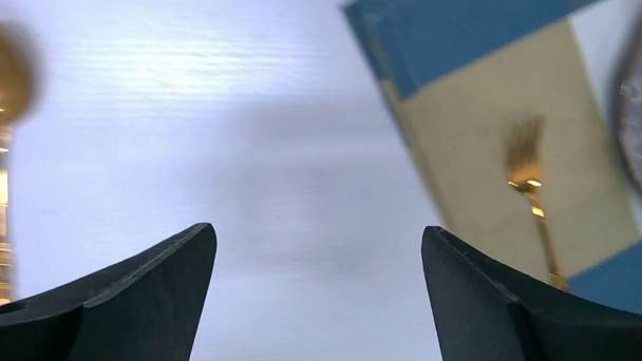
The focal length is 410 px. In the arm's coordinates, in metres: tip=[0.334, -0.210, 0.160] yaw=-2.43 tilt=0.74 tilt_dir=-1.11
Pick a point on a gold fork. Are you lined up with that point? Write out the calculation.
Gold fork: at (524, 164)
Spot straight below the gripper: (282, 177)
Error right in the image: about 0.181 m
Error up in the image: about 0.006 m
Image right, in the arm's axes = (cos(yaw), sin(yaw)) = (cos(-2.43), sin(-2.43)) = (-0.757, -0.653)
Image up, in the arm's axes = (-sin(yaw), cos(yaw)) = (0.653, -0.757)
Move = error right * image right + error up * image up = 0.181 * (-0.757, -0.653) + 0.006 * (0.653, -0.757) = (-0.133, -0.123) m
New position = tip + move = (0.334, -0.210) + (-0.133, -0.123) = (0.201, -0.333) m
Length of the move = sqrt((-0.133)^2 + (-0.123)^2) = 0.181 m
Lined up (within 0.02 m)? 0.181 >= 0.02, so no
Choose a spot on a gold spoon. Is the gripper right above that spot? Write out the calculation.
Gold spoon: at (17, 76)
Spot straight below the gripper: (282, 177)
Error right in the image: about -0.154 m
Error up in the image: about 0.064 m
Image right, in the arm's axes = (cos(yaw), sin(yaw)) = (cos(-2.43), sin(-2.43)) = (-0.757, -0.653)
Image up, in the arm's axes = (-sin(yaw), cos(yaw)) = (0.653, -0.757)
Move = error right * image right + error up * image up = -0.154 * (-0.757, -0.653) + 0.064 * (0.653, -0.757) = (0.158, 0.052) m
New position = tip + move = (0.334, -0.210) + (0.158, 0.052) = (0.492, -0.158) m
Length of the move = sqrt(0.158^2 + 0.052^2) = 0.166 m
Lined up (within 0.02 m)? 0.166 >= 0.02, so no
